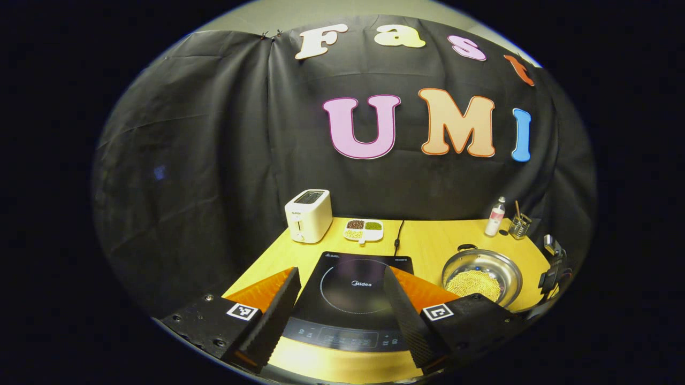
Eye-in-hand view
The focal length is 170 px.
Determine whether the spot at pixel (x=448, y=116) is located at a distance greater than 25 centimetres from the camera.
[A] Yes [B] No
[A]
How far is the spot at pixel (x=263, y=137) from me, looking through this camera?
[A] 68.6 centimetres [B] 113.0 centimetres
[A]
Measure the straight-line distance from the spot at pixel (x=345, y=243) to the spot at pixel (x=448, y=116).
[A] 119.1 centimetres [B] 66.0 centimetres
[B]
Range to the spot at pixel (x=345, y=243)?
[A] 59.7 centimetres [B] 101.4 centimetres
[A]
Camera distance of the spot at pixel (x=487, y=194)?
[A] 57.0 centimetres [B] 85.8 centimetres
[A]
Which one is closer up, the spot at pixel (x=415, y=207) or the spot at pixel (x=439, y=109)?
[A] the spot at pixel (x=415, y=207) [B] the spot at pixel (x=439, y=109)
[B]
